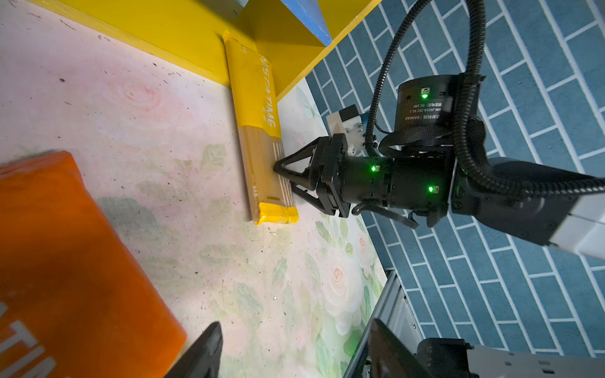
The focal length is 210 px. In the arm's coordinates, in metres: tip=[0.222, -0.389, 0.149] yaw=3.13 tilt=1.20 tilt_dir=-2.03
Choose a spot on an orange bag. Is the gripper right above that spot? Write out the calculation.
Orange bag: pixel (87, 319)
Spot straight below the gripper: (180, 335)
Gap right in the image: about -0.058 m
Gap up in the image: about 0.006 m
Image right, in the arm's axes = (cos(yaw), sin(yaw)) = (cos(3.13), sin(3.13)) = (-1.000, 0.012)
Image up, in the arm's axes = (-sin(yaw), cos(yaw)) = (-0.012, -1.000)
Move = gap right * image right + gap up * image up = -0.058 * (-1.000, 0.012) + 0.006 * (-0.012, -1.000) = (0.058, -0.007) m
Goal = tip + move = (0.222, -0.389) + (0.058, -0.007) = (0.280, -0.396) m
Length of the move = sqrt(0.058^2 + (-0.007)^2) = 0.058 m
Lined up (within 0.02 m)? 0.058 >= 0.02, so no
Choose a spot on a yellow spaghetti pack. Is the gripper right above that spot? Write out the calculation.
Yellow spaghetti pack: pixel (250, 76)
Spot straight below the gripper: (180, 335)
Gap right in the image: about 0.016 m
Gap up in the image: about 0.319 m
Image right, in the arm's axes = (cos(yaw), sin(yaw)) = (cos(3.13), sin(3.13)) = (-1.000, 0.012)
Image up, in the arm's axes = (-sin(yaw), cos(yaw)) = (-0.012, -1.000)
Move = gap right * image right + gap up * image up = 0.016 * (-1.000, 0.012) + 0.319 * (-0.012, -1.000) = (-0.020, -0.319) m
Goal = tip + move = (0.222, -0.389) + (-0.020, -0.319) = (0.202, -0.708) m
Length of the move = sqrt((-0.020)^2 + (-0.319)^2) = 0.320 m
Lined up (within 0.02 m)? 0.320 >= 0.02, so no
